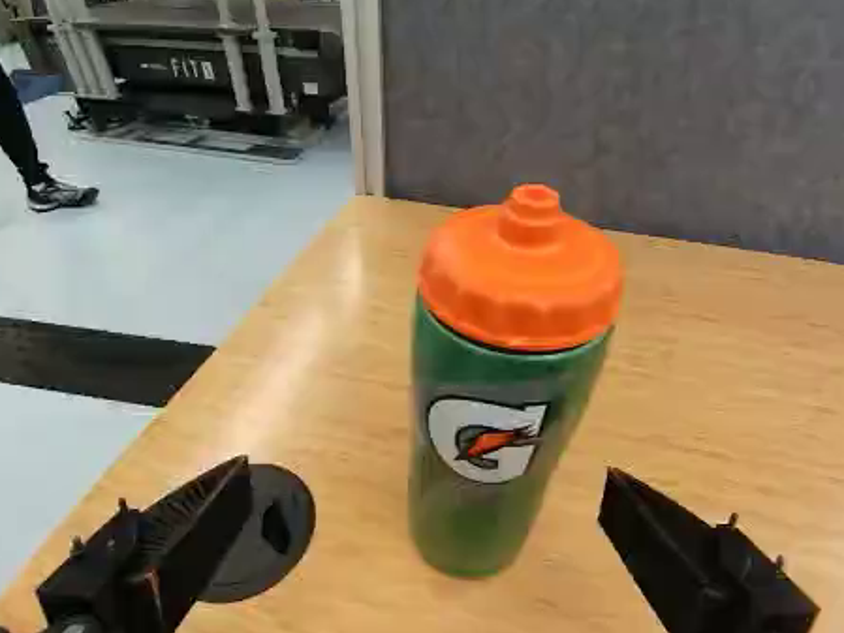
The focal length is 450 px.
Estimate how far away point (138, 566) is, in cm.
11.9
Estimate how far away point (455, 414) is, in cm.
16.6
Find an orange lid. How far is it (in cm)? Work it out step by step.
Location: (523, 278)
Edges: (420, 267), (621, 267)
Apparent size = 621 - 420 = 201 px
Real size: about 6.5 cm
Distance from the camera = focal length * real size / apparent size = 450 * 6.5 / 201 = 14.6 cm
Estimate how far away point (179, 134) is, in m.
2.665
